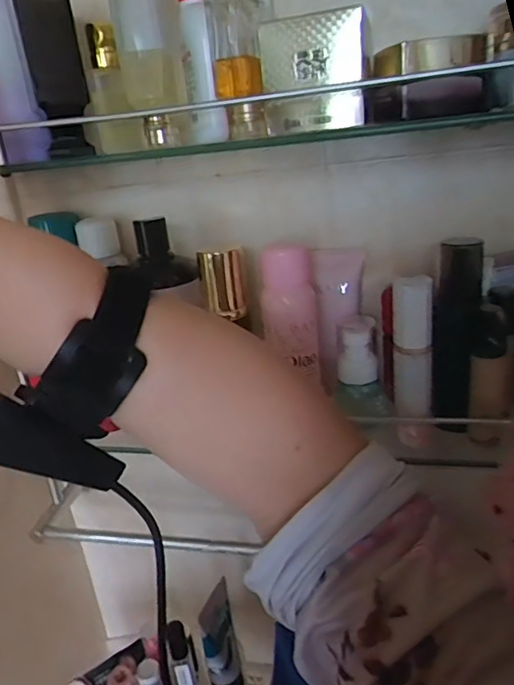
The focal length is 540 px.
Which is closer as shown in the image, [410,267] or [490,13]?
[490,13]

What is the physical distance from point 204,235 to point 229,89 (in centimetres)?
14.3

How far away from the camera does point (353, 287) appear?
0.463 metres

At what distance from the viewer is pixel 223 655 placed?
1.718 feet

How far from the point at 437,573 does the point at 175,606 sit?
0.540m

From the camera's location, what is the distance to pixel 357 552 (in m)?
0.236

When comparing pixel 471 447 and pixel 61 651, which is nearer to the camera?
pixel 471 447

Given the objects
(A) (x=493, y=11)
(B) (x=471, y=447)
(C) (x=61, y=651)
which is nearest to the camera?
(A) (x=493, y=11)

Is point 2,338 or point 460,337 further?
point 460,337

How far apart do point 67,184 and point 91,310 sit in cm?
31.3

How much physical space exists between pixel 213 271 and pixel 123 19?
18.0 cm

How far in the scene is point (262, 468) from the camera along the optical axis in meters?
0.255

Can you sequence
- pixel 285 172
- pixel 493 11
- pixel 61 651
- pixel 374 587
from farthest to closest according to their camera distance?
pixel 61 651 → pixel 285 172 → pixel 493 11 → pixel 374 587

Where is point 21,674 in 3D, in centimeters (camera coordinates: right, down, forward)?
(-24.4, 34.4, 56.0)

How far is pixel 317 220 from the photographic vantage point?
0.473 metres

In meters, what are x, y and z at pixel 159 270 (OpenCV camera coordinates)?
(-0.082, -0.061, 0.448)

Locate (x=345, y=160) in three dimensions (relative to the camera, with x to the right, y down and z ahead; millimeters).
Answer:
(73, -151, 444)

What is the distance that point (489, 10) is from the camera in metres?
0.352

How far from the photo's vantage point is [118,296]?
242 millimetres

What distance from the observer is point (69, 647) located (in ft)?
2.028

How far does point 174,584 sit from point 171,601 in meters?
0.029

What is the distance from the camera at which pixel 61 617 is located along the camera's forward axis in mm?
608

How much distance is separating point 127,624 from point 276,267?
1.793 feet
